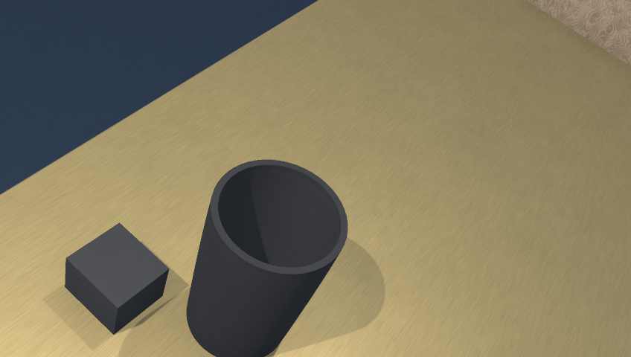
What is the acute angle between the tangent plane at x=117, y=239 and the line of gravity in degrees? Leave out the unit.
90

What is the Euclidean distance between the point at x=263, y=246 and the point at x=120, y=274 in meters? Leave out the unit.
0.11

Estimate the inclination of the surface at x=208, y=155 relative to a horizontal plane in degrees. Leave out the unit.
0

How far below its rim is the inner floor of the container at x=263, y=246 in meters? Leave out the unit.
0.13

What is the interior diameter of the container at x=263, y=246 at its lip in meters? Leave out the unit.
0.08

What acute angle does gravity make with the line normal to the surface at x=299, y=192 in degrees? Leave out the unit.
89

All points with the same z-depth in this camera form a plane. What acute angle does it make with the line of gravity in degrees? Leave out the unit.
46

